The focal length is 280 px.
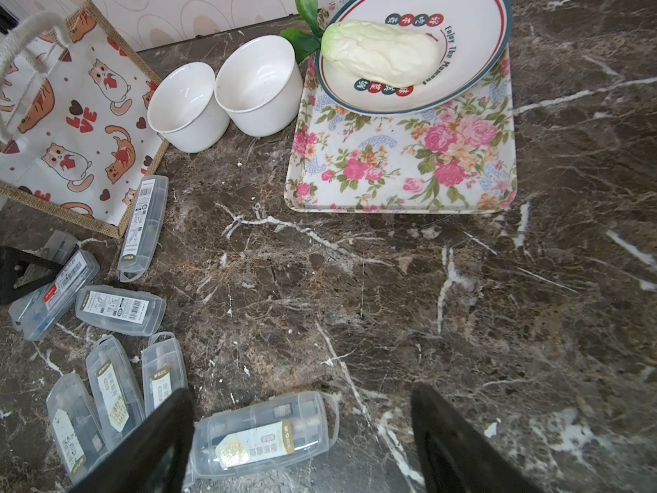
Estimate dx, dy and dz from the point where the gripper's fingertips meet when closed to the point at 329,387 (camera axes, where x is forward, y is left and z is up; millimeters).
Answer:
(152, -9, -66)

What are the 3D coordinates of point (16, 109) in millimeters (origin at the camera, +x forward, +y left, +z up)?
(250, 318, 130)

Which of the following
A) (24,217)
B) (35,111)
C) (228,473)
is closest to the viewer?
(228,473)

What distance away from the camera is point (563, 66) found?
11.24 inches

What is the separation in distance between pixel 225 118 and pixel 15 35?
20.2cm

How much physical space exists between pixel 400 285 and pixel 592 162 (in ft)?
0.600

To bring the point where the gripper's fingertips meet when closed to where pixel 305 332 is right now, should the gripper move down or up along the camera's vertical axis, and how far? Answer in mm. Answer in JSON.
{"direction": "down", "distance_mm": 27}

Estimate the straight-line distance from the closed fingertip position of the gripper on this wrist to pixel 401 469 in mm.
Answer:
174

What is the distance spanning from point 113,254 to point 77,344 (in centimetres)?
11.7

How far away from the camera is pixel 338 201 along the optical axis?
29.6 cm

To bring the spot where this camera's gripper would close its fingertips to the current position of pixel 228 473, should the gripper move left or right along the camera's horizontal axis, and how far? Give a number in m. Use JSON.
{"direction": "left", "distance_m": 0.077}

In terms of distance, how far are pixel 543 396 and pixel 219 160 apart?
396mm

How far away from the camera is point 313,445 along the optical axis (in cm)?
22.2

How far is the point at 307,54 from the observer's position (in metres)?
0.341

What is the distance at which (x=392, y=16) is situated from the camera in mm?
348

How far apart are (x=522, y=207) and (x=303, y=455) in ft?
0.871

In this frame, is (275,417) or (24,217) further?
(24,217)

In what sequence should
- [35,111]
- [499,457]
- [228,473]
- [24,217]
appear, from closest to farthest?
[499,457] → [228,473] → [35,111] → [24,217]

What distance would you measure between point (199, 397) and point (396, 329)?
0.678 ft

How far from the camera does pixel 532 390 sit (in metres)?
0.214

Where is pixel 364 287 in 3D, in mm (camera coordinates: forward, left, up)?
(265, -32, -36)

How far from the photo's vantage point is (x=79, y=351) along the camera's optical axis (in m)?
0.327

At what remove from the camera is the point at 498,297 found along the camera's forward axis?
237 millimetres

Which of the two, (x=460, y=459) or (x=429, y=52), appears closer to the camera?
(x=460, y=459)

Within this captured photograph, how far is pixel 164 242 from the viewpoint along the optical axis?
1.138 ft

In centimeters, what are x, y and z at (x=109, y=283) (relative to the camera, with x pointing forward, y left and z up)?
(35.0, 30.1, -4.7)

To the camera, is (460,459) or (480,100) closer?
(460,459)
